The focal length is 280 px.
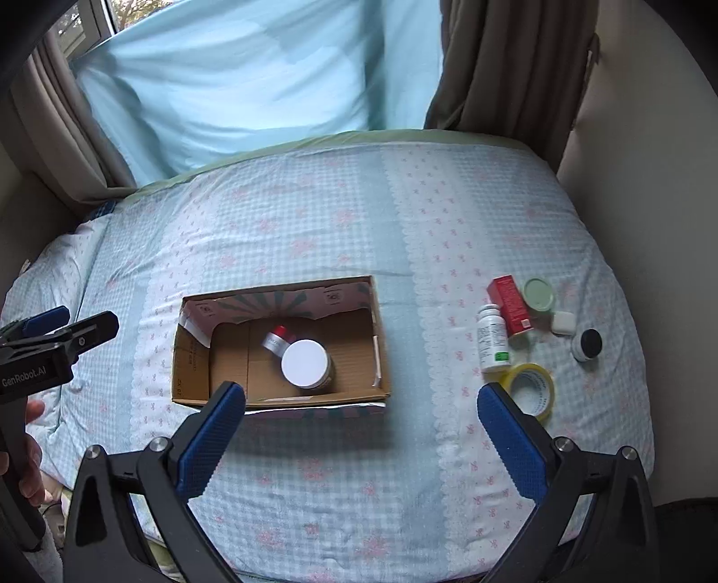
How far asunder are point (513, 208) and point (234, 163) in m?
0.762

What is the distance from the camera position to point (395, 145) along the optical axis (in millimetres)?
641

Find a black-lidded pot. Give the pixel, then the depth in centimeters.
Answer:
(587, 344), 35.8 centimeters

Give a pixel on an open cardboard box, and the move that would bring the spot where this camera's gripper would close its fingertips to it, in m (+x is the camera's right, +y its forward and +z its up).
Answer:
[191, 359], offset (-0.274, 0.255, -0.050)

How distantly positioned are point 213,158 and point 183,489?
4.049 feet

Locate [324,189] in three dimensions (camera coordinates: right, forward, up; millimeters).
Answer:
(-79, 589, 269)

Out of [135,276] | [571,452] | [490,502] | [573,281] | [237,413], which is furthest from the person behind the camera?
[135,276]

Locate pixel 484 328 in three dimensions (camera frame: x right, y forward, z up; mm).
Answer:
(199, 401, -34)

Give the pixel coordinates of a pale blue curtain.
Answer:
(251, 72)

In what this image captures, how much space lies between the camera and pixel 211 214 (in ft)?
1.960

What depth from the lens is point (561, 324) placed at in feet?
1.328

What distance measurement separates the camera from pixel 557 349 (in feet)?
1.316

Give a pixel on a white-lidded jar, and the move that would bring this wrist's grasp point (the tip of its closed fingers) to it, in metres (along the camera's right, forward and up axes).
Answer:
(305, 363), offset (-0.076, 0.249, -0.044)

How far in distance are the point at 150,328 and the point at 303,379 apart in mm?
403

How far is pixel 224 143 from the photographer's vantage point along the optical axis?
865 mm

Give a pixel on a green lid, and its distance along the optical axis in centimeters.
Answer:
(540,294), 40.8 centimeters

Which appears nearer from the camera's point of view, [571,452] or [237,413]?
[571,452]

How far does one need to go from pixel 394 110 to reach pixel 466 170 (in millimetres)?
465

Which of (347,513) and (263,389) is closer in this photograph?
(347,513)

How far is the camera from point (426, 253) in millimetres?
499

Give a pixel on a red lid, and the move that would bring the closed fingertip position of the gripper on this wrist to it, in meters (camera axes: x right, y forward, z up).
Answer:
(280, 330), offset (-0.121, 0.280, 0.000)

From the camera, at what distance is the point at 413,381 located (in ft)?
1.354

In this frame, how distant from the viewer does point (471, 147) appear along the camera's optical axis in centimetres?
62.5
